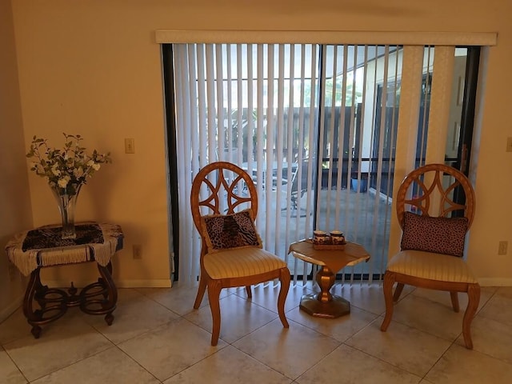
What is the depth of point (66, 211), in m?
2.54
